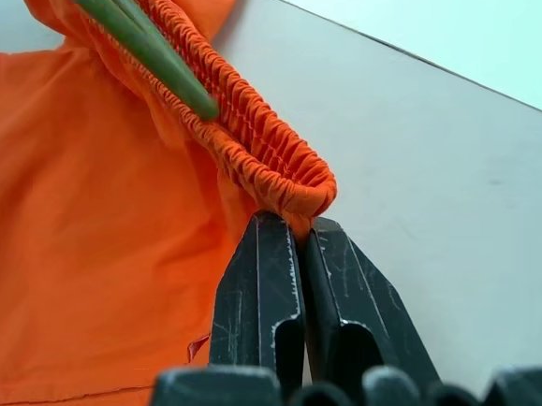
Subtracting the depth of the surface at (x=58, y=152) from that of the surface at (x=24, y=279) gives -3.4 centimeters.
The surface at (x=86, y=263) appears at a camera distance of 16.2 centimeters.
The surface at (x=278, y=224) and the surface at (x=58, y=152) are 16.9 centimeters apart.
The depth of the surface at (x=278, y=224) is 7.6 centimeters.
